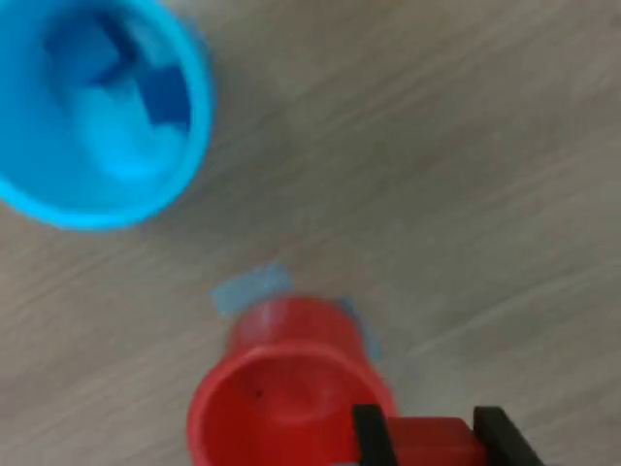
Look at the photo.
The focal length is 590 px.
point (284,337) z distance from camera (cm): 26
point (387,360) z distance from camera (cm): 34
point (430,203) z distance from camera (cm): 31
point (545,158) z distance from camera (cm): 30
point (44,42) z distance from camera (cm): 26
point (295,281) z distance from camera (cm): 32
